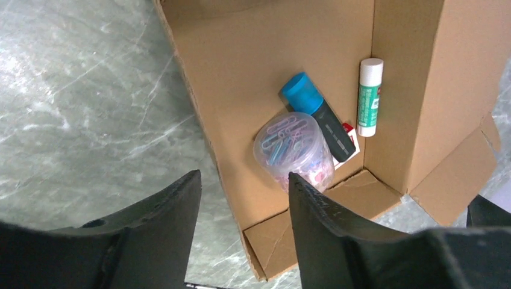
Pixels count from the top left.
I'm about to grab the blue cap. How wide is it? 1.0 inches.
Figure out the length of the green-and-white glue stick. 3.2 inches.
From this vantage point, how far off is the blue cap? 8.6 inches.
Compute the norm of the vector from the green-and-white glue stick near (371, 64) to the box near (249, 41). 4.7 inches.
